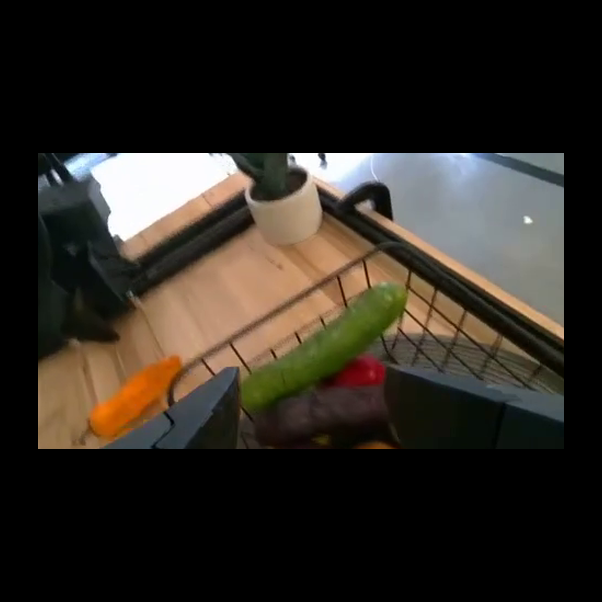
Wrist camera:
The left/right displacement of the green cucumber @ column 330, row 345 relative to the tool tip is 2.7 centimetres to the right.
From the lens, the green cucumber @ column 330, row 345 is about 28.2 centimetres away.
